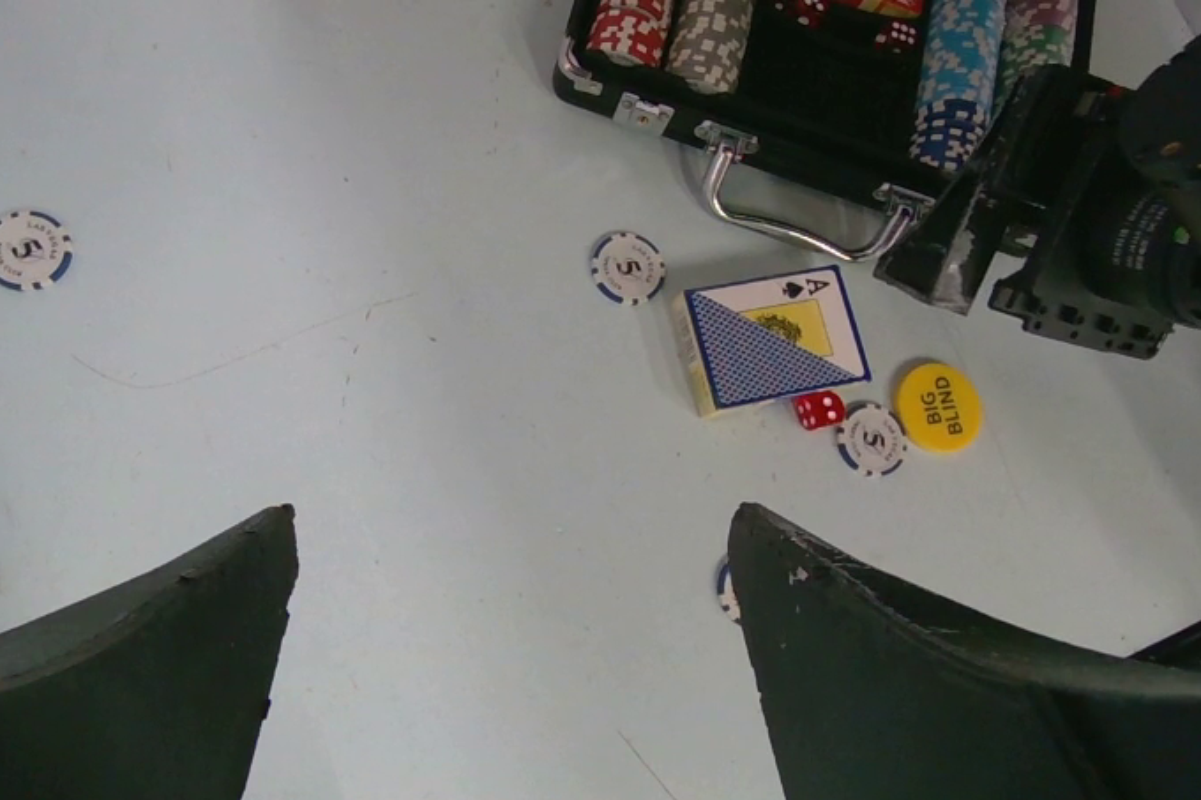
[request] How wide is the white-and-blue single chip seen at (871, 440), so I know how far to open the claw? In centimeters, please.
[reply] 3.8 cm
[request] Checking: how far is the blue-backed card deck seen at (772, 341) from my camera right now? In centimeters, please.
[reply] 39.1 cm
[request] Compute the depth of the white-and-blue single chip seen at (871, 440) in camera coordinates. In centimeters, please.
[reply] 40.9 cm
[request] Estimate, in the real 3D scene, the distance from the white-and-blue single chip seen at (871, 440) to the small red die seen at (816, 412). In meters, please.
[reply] 0.041 m
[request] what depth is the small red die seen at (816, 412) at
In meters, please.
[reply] 0.395 m
